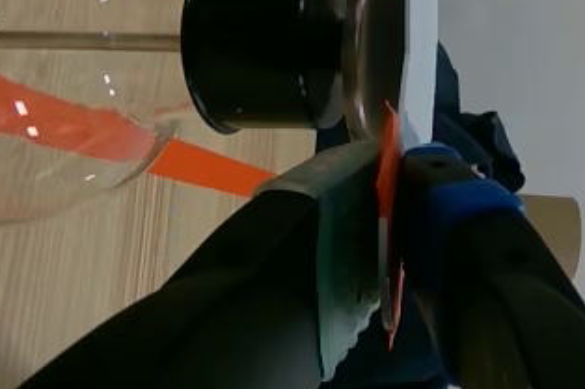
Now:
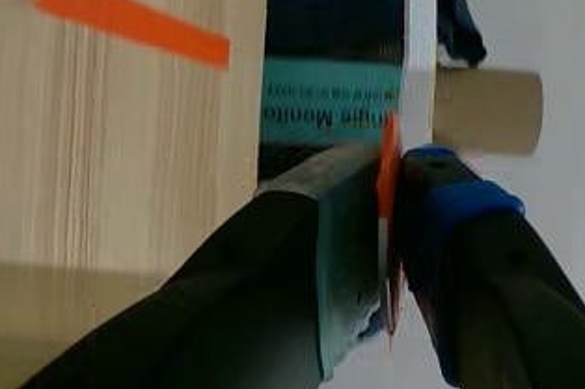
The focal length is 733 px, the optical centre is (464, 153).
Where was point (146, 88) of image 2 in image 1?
[204, 227]
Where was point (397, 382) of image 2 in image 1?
out of view
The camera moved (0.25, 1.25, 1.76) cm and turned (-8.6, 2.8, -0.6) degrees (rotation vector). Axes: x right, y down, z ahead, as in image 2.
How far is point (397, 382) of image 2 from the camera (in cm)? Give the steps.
Match in image 1: out of view, so can't triangulate
Depth by eye ≈ 190.5 cm
